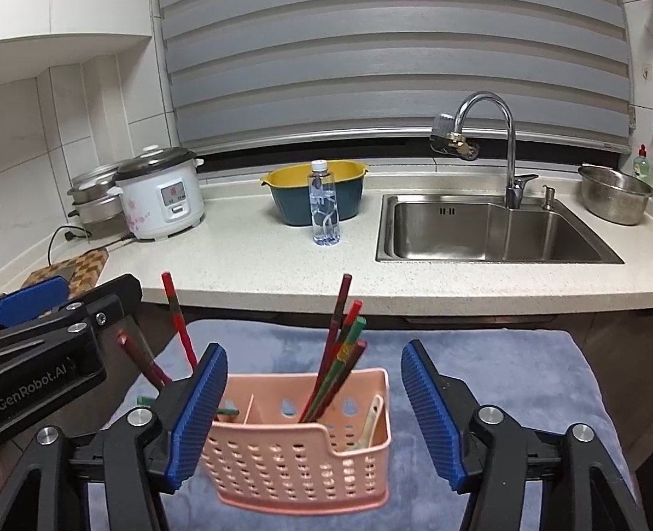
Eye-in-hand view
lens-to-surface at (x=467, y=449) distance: 3.0 inches
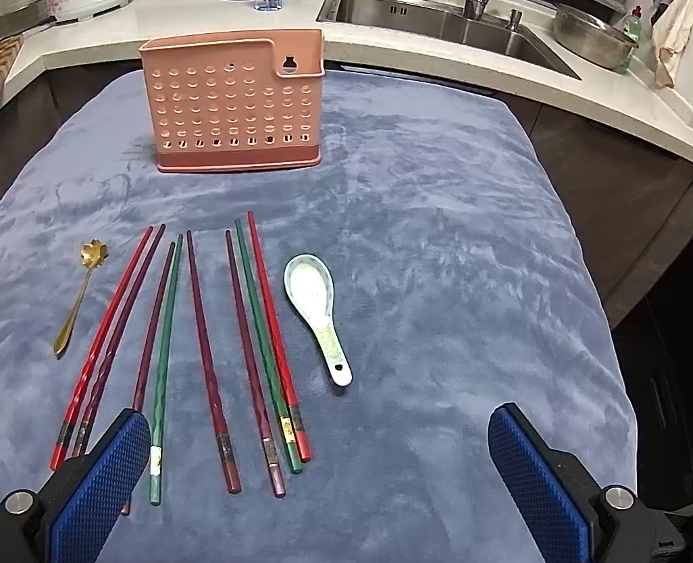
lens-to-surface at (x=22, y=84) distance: 22.3 inches
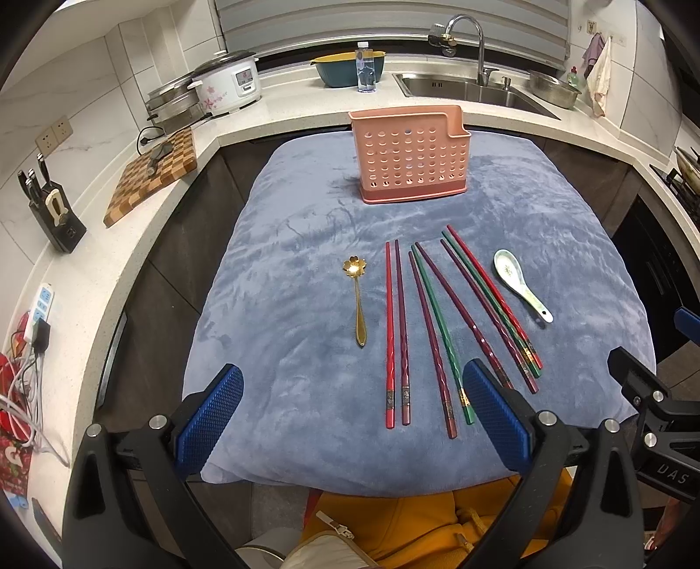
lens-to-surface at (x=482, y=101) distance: 34.6 inches
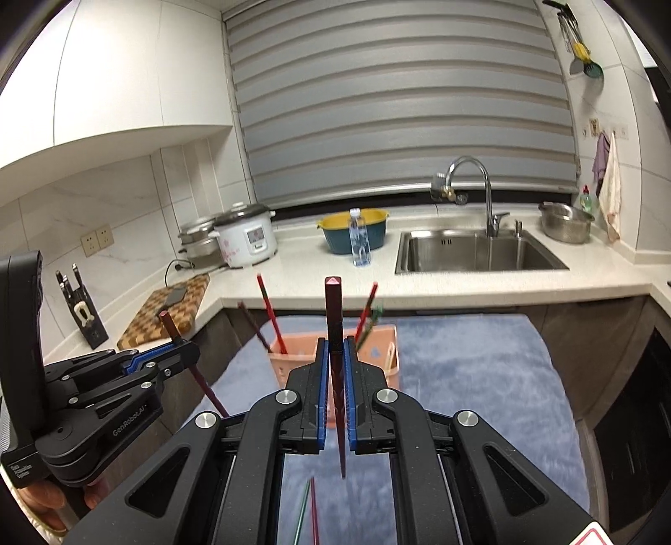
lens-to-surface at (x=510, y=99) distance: 29.3 inches
